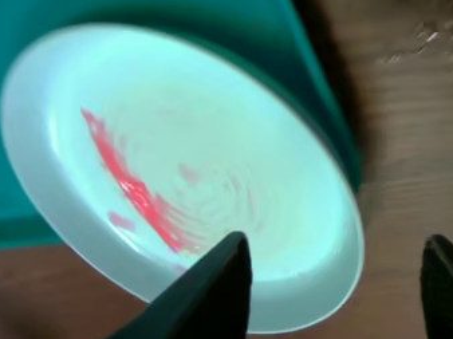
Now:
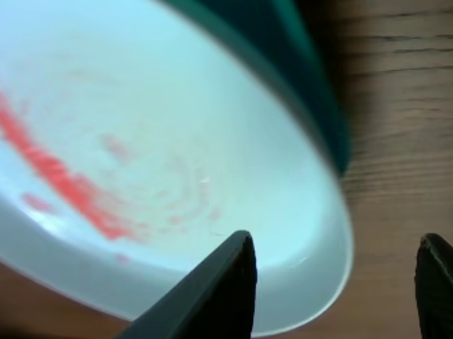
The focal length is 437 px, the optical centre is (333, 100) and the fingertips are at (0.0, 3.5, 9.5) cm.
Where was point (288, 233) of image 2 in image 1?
[315, 242]
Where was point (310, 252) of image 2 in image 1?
[331, 256]
